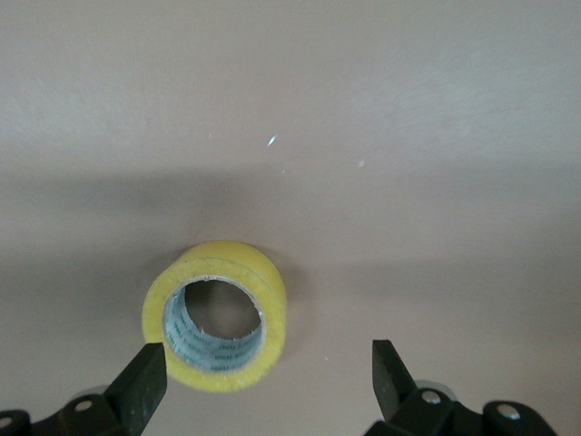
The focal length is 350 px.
Q: Checking: how far is the spot at [516, 84] from my camera right now (metres)? Reply in plain English.
A: The depth of the spot at [516, 84] is 0.262 meters.
Q: Where along the depth axis is the spot at [374, 245], counting from the camera (metres)? Reply in plain English.
A: The picture puts the spot at [374, 245] at a depth of 0.290 meters.
Q: Estimate how far from the lens the spot at [211, 104] is. Report lengths in metres. Reply in plain English.
A: The depth of the spot at [211, 104] is 0.270 meters.
Q: From where this photo was taken, how far away is the spot at [332, 161] (metres)? Reply in plain English.
A: The picture puts the spot at [332, 161] at a depth of 0.277 meters.
Q: How far is the spot at [120, 141] from where the picture was taken (metres)? Reply in plain English.
A: From the viewpoint of this photo, the spot at [120, 141] is 0.279 meters away.
Q: In the actual world, the spot at [120, 141] is how far from the spot at [374, 245] (metres)? Reply in plain English.
A: The spot at [374, 245] lies at a distance from the spot at [120, 141] of about 0.222 meters.
Q: Camera distance of the spot at [339, 229] (metres)? Reply in plain English.
A: Looking through the camera, the spot at [339, 229] is about 0.289 meters away.
